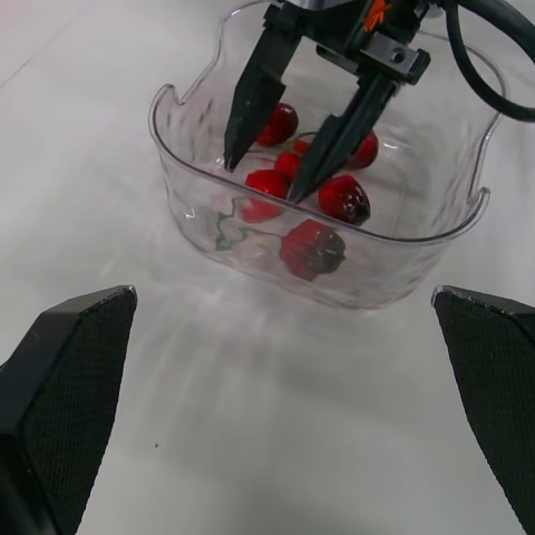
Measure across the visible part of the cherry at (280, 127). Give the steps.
Actual size ≈ 2.9 cm
Endpoints: (269, 146), (292, 107)
Apparent size = √((292 - 269)² + (146 - 107)²) = 45 px
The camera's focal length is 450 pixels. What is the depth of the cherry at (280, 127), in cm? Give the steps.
Distance = focal length · actual size / apparent size = 450 · 2.9 / 45 = 29.0 cm
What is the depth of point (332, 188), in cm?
25.0
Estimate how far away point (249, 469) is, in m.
0.181
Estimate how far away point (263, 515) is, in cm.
17.2
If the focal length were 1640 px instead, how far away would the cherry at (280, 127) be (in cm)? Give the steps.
Distance = focal length · actual size / apparent size = 1640 · 2.9 / 45 = 105.7 cm
